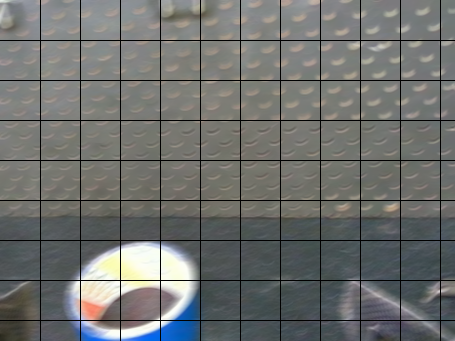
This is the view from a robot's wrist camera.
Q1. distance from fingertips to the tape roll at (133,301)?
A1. approx. 20.9 centimeters

